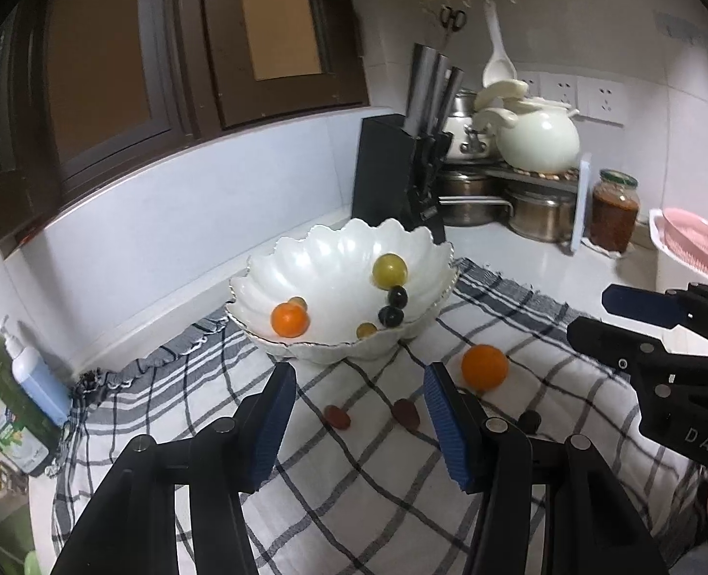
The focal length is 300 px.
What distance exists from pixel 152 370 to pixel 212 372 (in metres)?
0.109

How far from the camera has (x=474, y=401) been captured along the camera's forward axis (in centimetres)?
8.7

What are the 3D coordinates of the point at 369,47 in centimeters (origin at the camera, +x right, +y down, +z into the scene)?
(3.0, -53.7, 50.6)

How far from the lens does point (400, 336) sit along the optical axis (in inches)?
10.63

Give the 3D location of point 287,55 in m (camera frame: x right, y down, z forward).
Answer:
(-0.132, -0.455, 0.444)

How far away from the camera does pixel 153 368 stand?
1.107 feet

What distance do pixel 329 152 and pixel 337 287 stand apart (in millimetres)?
261

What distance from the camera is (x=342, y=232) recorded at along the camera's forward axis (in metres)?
0.469

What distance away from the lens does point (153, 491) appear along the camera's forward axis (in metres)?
0.048

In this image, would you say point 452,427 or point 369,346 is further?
point 369,346

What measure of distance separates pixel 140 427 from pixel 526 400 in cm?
41.4

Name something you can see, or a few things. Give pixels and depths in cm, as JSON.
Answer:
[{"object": "checked cloth", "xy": [363, 487], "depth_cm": 19.4}]

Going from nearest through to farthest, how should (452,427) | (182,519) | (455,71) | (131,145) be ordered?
1. (452,427)
2. (182,519)
3. (455,71)
4. (131,145)

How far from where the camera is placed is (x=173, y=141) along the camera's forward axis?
0.419 meters

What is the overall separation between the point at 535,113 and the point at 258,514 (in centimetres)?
59.0

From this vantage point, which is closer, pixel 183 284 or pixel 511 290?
pixel 511 290

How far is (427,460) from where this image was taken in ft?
0.668

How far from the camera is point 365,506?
179mm
